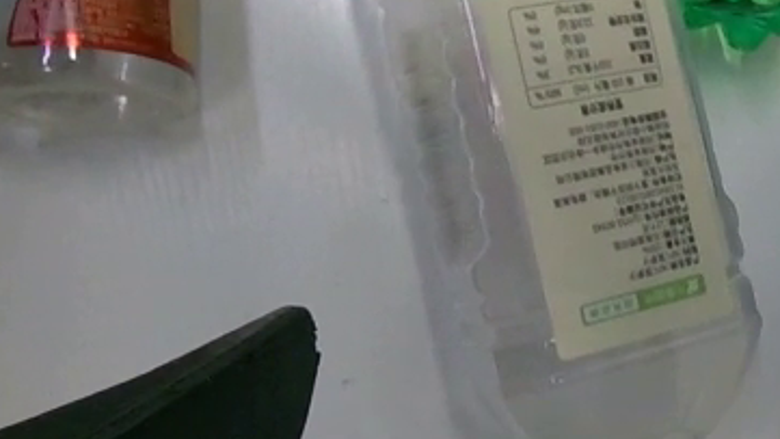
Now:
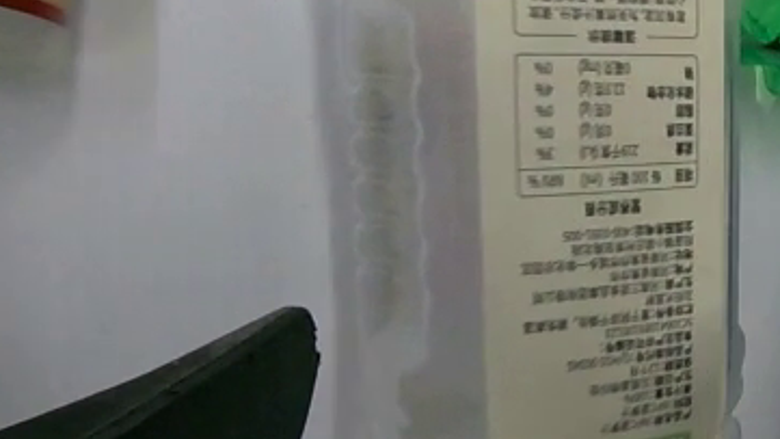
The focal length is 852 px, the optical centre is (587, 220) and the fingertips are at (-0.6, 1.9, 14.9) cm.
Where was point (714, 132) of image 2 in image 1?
[665, 42]
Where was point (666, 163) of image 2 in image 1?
[635, 70]
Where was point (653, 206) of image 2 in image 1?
[632, 102]
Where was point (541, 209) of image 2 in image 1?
[549, 114]
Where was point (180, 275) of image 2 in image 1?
[298, 263]
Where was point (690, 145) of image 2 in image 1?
[650, 55]
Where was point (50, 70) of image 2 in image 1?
[189, 117]
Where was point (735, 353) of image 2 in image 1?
[727, 215]
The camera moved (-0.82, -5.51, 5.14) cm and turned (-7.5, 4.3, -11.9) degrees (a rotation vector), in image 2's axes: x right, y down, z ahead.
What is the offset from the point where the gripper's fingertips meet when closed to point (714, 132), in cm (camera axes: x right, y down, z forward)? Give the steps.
Same point in image 1: (665, 42)
Lens distortion: small
Without the rotation = (665, 42) rotated by (7.5, -4.3, 11.9) degrees = (651, -62)
Shift in y = -62 − 132 = -194 px
Pixels from centre = -62 − 220 = -282 px
Depth = (focal length × move down − pixels from centre × move ahead) ÷ shift = (852 × (-5.51) − (-282) × 5.14) ÷ (-194) = (-4694.52 − (-1449.48)) ÷ (-194) = -3245.04 ÷ (-194) = 16.7 cm
Right of the camera = (x − centre x) × depth ÷ focal length = (714 − 587) × 16.7 ÷ 852 = 2.5 cm
Down from the camera = (y − centre y) × depth ÷ focal length = (132 − 220) × 16.7 ÷ 852 = -1.7 cm
Offset = (right, down, depth) − fingertips = (2.5, -1.7, 16.7) − (-0.6, 1.9, 14.9) = (3.1, -3.6, 1.8) cm
Between the fingers? no
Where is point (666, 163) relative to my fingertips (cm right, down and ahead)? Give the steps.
Same point in image 1: (635, 70)
Lens distortion: small
Without the rotation = (635, 70) rotated by (7.5, -4.3, 11.9) degrees = (614, -40)
Shift in y = -40 − 163 = -203 px
Pixels from centre = -40 − 220 = -260 px
Depth = (focal length × move down − pixels from centre × move ahead) ÷ shift = (852 × (-5.51) − (-260) × 5.14) ÷ (-203) = (-4694.52 − (-1336.4)) ÷ (-203) = -3358.12 ÷ (-203) = 16.5 cm
Right of the camera = (x − centre x) × depth ÷ focal length = (666 − 587) × 16.5 ÷ 852 = 1.5 cm
Down from the camera = (y − centre y) × depth ÷ focal length = (163 − 220) × 16.5 ÷ 852 = -1.1 cm
Offset = (right, down, depth) − fingertips = (1.5, -1.1, 16.5) − (-0.6, 1.9, 14.9) = (2.1, -3.0, 1.6) cm
Between the fingers? no
